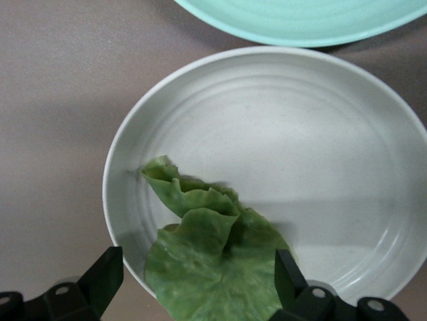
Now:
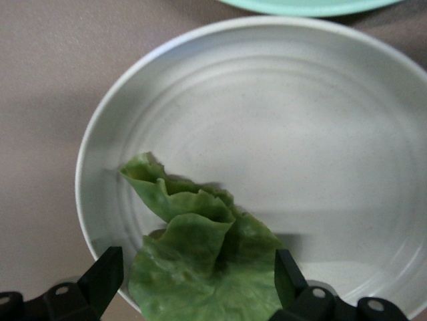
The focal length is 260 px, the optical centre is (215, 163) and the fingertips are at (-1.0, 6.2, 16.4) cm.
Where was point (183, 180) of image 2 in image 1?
[194, 180]
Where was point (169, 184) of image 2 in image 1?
[182, 183]
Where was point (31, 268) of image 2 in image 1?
[52, 262]
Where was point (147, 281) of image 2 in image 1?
[161, 269]
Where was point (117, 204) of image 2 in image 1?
[136, 201]
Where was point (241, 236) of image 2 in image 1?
[245, 228]
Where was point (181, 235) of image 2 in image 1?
[193, 228]
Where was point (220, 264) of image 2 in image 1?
[226, 254]
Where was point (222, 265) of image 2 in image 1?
[228, 254]
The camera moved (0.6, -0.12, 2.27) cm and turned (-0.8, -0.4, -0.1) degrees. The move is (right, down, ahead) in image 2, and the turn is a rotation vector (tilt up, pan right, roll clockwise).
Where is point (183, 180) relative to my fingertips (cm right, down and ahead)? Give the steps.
In image 1: (194, 180)
Lens distortion: small
With the camera's turn undone = (194, 180) rotated by (0.8, 0.4, 0.1) degrees = (196, 176)
Shift in x = 196 - 183 = 13 px
Pixels from centre = 196 - 215 = -19 px
Depth = (focal length * move right - pixels from centre * move ahead) / shift = (260 * 0.6 - (-19) * 2.27) / 13 = (156 - (-43.13)) / 13 = 199.13 / 13 = 15.3 cm
Right of the camera = (x - centre x) * depth / focal length = (183 - 215) * 15.3 / 260 = -1.9 cm
Down from the camera = (y - centre y) * depth / focal length = (180 - 163) * 15.3 / 260 = 1.0 cm
Offset = (right, down, depth) - fingertips = (-1.9, 1.0, 15.3) - (-1.0, 6.2, 16.4) = (-0.9, -5.2, -1.1) cm
Between the fingers? no
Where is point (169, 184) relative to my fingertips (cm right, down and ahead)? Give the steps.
In image 1: (182, 183)
Lens distortion: small
With the camera's turn undone = (182, 183) rotated by (0.8, 0.4, 0.1) degrees = (184, 179)
Shift in x = 184 - 169 = 15 px
Pixels from centre = 184 - 215 = -31 px
Depth = (focal length * move right - pixels from centre * move ahead) / shift = (260 * 0.6 - (-31) * 2.27) / 15 = (156 - (-70.37)) / 15 = 226.37 / 15 = 15.1 cm
Right of the camera = (x - centre x) * depth / focal length = (169 - 215) * 15.1 / 260 = -2.7 cm
Down from the camera = (y - centre y) * depth / focal length = (184 - 163) * 15.1 / 260 = 1.2 cm
Offset = (right, down, depth) - fingertips = (-2.7, 1.2, 15.1) - (-1.0, 6.2, 16.4) = (-1.7, -5.0, -1.3) cm
Between the fingers? no
